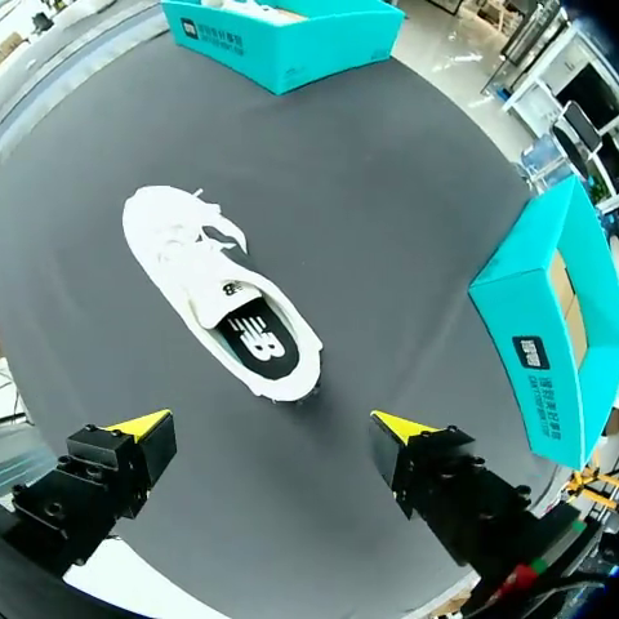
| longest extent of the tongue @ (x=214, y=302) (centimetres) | 4.7 |
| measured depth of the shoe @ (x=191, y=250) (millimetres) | 229 |
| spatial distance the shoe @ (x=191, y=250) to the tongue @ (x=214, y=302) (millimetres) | 57 |
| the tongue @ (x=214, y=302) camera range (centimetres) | 21.1 |
